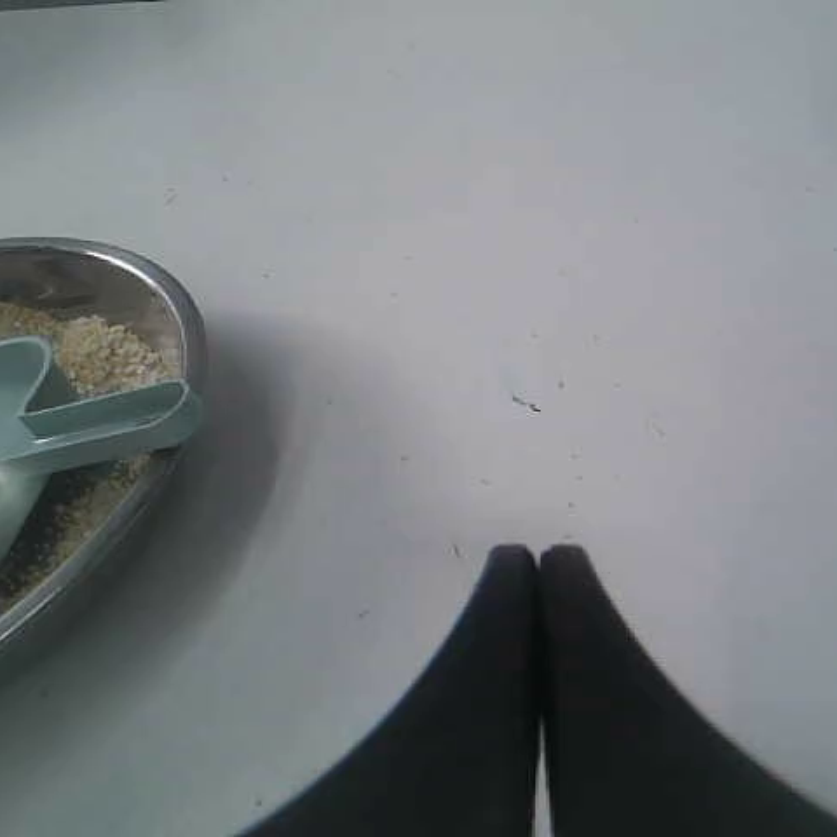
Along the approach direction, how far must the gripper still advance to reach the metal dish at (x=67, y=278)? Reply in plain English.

24.9 cm ahead.

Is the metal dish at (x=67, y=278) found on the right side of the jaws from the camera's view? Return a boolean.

false

